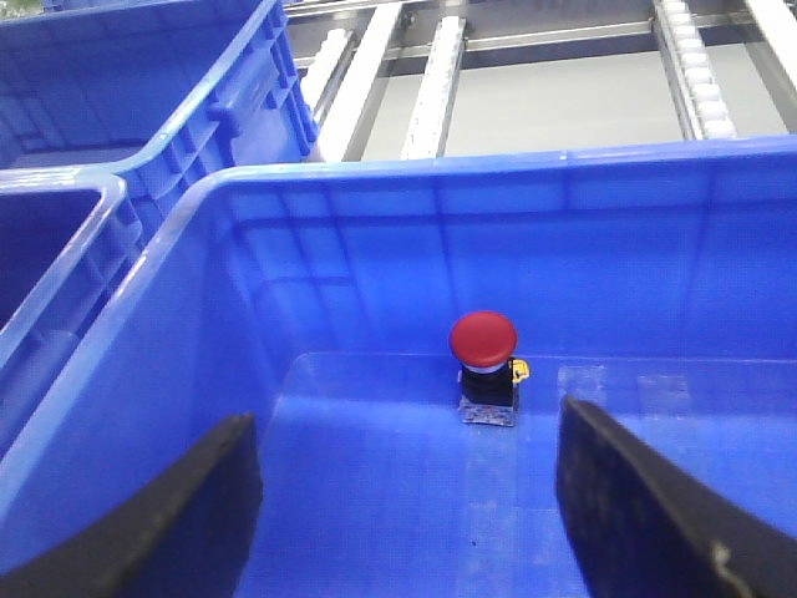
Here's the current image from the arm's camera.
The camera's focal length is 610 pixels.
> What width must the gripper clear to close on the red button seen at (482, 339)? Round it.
About 4 centimetres.
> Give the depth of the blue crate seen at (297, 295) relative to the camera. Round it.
About 41 centimetres.
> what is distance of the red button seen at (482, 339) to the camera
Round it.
About 34 centimetres.
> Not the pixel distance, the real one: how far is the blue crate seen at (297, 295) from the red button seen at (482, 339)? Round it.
About 14 centimetres.
